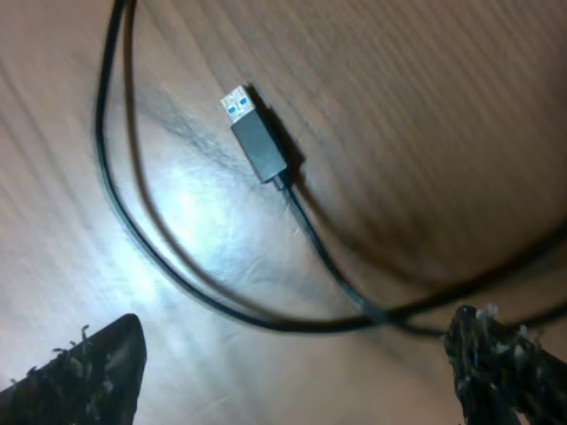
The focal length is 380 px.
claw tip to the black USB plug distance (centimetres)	8.6
